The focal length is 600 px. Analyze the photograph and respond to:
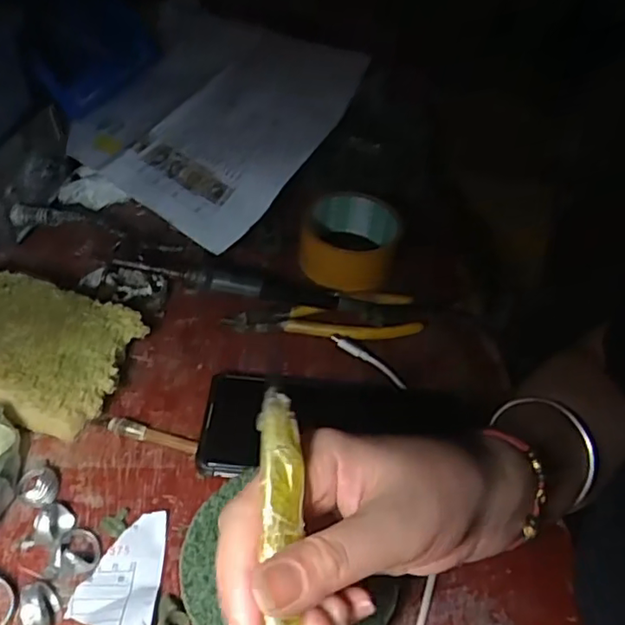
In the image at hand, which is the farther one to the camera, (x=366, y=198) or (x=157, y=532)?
(x=366, y=198)

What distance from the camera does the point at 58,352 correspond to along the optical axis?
382mm

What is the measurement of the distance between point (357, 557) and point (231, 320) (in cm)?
28.2

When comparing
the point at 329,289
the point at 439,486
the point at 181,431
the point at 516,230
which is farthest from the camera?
the point at 516,230

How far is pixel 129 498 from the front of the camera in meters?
0.352

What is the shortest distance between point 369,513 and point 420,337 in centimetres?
26.7

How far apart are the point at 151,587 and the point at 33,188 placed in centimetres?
35.6

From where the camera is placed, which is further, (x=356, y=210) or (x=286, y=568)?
(x=356, y=210)

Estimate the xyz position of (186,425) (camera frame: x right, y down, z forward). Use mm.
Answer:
(-83, 75, 395)

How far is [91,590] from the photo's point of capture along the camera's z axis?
0.308 m

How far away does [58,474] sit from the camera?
0.356 meters

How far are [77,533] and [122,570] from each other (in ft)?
0.107

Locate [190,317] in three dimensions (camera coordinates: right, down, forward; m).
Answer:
(-0.096, 0.004, 0.474)

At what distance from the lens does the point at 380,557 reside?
21.4 cm

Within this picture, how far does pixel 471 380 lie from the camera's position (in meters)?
0.449

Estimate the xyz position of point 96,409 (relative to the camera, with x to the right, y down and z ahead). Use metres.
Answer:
(-0.134, 0.060, 0.371)

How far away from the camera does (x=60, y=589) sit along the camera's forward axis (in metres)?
0.313

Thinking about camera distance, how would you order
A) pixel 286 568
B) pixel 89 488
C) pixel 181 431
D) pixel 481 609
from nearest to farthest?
pixel 286 568, pixel 481 609, pixel 89 488, pixel 181 431

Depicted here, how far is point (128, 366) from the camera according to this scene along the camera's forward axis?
431 mm

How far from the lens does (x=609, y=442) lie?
13.46 inches

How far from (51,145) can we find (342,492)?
1.527ft

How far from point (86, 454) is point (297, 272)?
0.754 feet

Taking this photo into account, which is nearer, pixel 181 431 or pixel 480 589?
pixel 480 589
